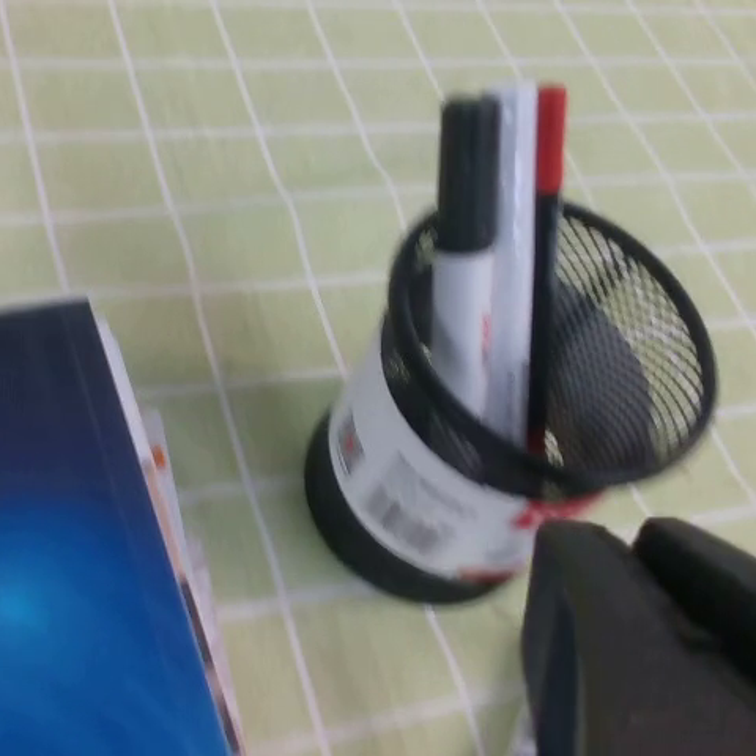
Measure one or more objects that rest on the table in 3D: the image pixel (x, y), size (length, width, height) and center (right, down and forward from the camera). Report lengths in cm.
1. black mesh pen holder: [632, 370]; [8.7, 8.2, 10.0]; [3.1, 1.5, 29.7] cm

